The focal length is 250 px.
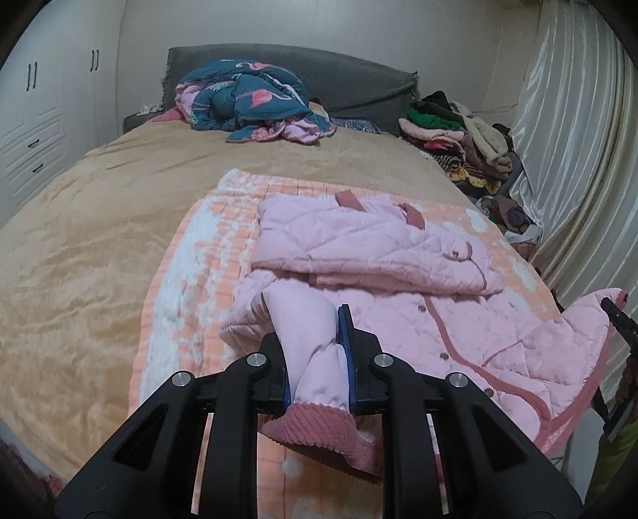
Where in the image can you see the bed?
(79,248)

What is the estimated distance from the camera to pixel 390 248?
383mm

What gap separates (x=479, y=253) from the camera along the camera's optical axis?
48.4 cm

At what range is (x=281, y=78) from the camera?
1.164m

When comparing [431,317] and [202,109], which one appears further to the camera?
[202,109]

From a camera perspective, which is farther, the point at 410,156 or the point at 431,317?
the point at 410,156

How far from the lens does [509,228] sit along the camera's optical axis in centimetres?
129.8

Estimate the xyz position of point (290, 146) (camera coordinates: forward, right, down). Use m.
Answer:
(1.009, -0.127, -0.476)

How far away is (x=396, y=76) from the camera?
1.625 metres

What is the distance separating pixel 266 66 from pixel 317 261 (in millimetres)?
1411

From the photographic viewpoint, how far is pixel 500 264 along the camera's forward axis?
0.580 m

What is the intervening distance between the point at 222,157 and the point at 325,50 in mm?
1656

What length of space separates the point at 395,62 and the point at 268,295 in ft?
7.924

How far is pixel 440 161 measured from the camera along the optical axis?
1.511 meters

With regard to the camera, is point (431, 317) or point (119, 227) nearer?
point (431, 317)

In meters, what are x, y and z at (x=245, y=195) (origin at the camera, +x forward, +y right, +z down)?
(0.576, -0.184, -0.145)

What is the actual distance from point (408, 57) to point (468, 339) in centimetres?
238.0

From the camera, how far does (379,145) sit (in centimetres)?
135.6

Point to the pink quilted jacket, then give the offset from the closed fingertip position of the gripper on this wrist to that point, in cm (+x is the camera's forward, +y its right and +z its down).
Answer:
[458, 331], offset (19.6, 22.0, 8.8)
